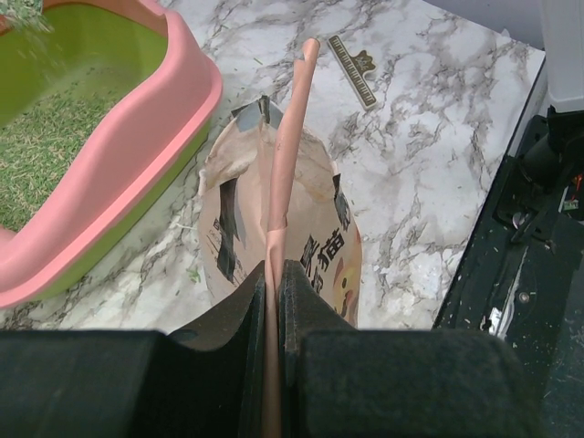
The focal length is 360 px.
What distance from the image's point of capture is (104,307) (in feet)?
1.243

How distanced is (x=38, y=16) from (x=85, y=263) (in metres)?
0.324

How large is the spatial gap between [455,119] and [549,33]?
0.209 meters

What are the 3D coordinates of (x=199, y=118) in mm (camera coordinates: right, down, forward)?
(-104, -115, 387)

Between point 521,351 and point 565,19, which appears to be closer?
point 565,19

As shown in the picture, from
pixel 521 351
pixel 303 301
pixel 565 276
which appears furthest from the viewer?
pixel 565 276

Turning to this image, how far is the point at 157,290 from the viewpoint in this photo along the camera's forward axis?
39.0 cm

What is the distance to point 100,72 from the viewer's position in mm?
507

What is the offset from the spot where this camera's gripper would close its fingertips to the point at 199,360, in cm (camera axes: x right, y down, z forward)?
(-0.4, -0.2, -10.7)

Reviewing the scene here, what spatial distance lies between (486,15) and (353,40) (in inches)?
10.18

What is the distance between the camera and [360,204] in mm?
449

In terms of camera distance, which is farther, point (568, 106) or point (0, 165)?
point (0, 165)

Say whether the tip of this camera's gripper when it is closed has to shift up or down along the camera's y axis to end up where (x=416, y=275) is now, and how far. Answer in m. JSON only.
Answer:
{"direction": "down", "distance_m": 0.041}

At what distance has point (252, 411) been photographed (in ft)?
0.224

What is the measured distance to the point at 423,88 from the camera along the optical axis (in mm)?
539

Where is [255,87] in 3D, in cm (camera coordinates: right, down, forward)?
(-5.7, -19.9, 51.9)

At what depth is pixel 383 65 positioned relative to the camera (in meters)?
0.554

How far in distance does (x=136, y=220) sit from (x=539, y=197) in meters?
0.502

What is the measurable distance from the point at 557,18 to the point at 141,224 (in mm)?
454

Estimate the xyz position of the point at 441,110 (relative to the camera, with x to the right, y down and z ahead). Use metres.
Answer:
(0.214, -0.166, 0.523)

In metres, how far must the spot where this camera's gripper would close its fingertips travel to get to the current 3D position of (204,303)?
0.264

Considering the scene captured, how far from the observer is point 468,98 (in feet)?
1.760

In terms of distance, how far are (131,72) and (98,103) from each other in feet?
0.215

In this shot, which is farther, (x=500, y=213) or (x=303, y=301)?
(x=500, y=213)

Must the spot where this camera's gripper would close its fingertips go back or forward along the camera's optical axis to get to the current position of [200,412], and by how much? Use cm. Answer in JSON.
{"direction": "back", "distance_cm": 10.5}

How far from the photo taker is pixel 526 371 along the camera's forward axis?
0.376 meters

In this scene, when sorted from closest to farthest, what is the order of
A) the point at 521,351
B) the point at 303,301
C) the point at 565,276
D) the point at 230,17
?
the point at 303,301, the point at 521,351, the point at 565,276, the point at 230,17
